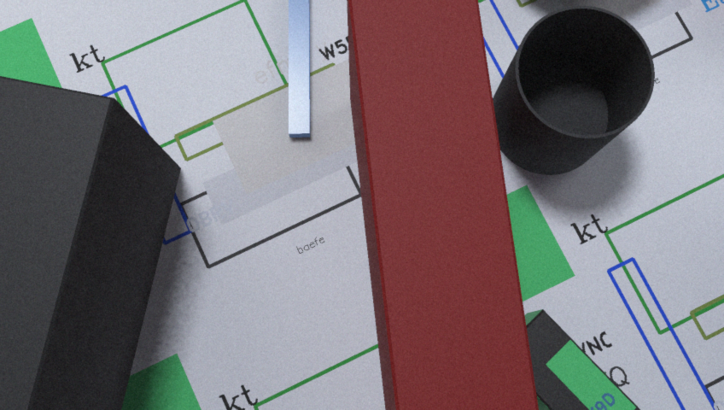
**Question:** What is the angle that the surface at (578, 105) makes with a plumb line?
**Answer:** 90°

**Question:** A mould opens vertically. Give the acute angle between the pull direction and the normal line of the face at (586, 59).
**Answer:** 90°

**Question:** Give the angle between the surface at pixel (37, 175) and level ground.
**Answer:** 0°

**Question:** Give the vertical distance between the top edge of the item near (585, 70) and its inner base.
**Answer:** 4.8 cm

